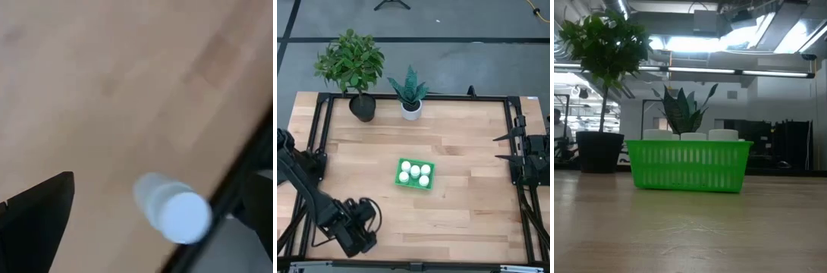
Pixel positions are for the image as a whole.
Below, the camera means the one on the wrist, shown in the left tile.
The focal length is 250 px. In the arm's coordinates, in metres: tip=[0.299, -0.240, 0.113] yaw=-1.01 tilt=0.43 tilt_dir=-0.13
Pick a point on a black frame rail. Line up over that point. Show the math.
Black frame rail: at (261, 144)
Spot straight below the gripper: (102, 158)
Gap right in the picture ~ 0.164 m
Gap up in the picture ~ 0.011 m
Picture right, in the arm's axes = (cos(yaw), sin(yaw)) = (cos(-1.01), sin(-1.01)) = (0.532, -0.847)
Picture up, in the arm's axes = (-sin(yaw), cos(yaw)) = (0.847, 0.532)
Move = gap right * picture right + gap up * picture up = 0.164 * (0.532, -0.847) + 0.011 * (0.847, 0.532) = (0.097, -0.133) m
New position = tip + move = (0.299, -0.240) + (0.097, -0.133) = (0.396, -0.373) m
Length of the move = sqrt(0.097**2 + (-0.133)**2) = 0.165 m
Already lined up (within 0.02 m)? 0.165 >= 0.02, so no
